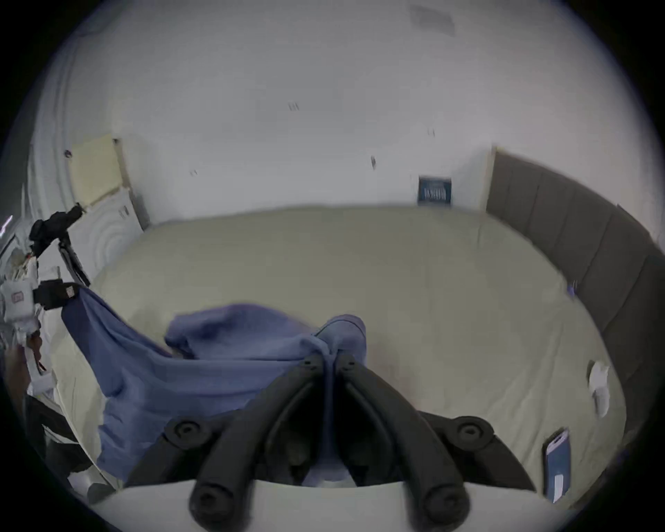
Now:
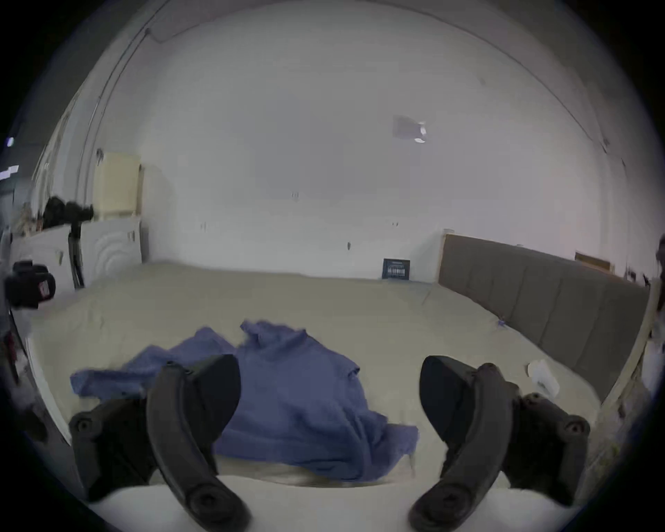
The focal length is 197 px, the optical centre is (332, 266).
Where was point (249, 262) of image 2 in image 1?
[252, 200]
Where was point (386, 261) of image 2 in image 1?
[421, 180]
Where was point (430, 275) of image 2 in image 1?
[477, 200]
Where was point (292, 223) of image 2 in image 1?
[295, 143]
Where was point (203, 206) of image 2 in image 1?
[188, 151]
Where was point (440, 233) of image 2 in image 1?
[488, 148]
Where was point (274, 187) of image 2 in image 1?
[266, 105]
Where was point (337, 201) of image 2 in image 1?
[351, 107]
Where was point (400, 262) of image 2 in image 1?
[440, 183]
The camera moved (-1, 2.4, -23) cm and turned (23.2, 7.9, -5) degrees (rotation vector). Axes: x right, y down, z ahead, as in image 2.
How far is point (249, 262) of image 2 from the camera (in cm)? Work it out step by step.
Same point in image 1: (252, 200)
Lens distortion: too large to triangulate
Depth ≈ 118.2 cm
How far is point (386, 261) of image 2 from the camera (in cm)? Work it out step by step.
Same point in image 1: (421, 180)
Lens distortion: too large to triangulate
Depth ≈ 119.1 cm
